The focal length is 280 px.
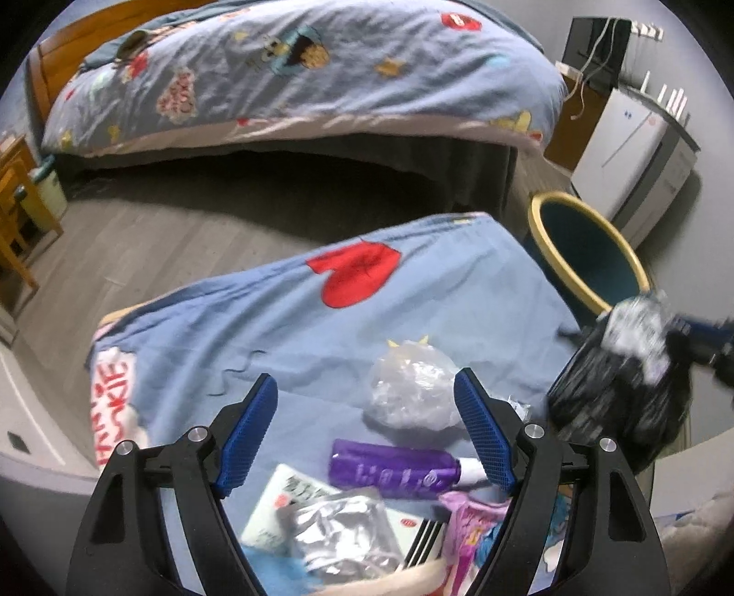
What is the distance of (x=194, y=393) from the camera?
0.19 meters

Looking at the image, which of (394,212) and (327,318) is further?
(394,212)

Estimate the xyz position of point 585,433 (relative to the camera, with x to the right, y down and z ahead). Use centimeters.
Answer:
(11.4, 6.8, 10.2)

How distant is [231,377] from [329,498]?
0.393 feet

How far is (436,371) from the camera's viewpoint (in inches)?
7.02

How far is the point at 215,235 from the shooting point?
599mm

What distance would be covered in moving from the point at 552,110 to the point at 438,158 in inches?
9.98

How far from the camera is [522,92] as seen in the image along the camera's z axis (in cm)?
27.7

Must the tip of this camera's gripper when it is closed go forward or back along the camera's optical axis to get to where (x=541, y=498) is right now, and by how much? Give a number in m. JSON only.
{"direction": "back", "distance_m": 0.085}

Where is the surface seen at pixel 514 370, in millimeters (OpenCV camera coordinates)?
(137, 62, 231)

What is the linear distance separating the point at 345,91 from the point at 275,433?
20.51 inches

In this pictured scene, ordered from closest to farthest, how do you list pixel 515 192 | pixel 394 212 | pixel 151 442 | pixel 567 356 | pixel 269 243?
pixel 151 442
pixel 567 356
pixel 269 243
pixel 394 212
pixel 515 192

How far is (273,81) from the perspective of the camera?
412mm

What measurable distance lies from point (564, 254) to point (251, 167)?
86.6 cm

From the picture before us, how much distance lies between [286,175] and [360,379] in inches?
27.90

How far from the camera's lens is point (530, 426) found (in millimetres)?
71

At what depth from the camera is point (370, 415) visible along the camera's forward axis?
20.3 centimetres

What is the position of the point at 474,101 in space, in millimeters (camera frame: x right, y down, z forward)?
(156, -295, 314)

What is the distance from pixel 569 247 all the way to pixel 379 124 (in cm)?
41.8

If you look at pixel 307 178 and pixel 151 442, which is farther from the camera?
pixel 307 178

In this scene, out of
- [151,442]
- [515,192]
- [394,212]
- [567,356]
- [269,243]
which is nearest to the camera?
[151,442]

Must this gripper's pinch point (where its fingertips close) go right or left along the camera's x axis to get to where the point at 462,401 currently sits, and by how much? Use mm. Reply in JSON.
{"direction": "right", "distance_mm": 39}

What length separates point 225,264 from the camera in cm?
55.7

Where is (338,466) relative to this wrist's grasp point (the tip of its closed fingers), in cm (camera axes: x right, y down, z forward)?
(-1.8, 7.1, 3.0)

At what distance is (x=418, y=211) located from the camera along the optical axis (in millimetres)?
705

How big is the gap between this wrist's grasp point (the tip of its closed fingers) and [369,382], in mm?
92

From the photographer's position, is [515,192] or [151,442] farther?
[515,192]
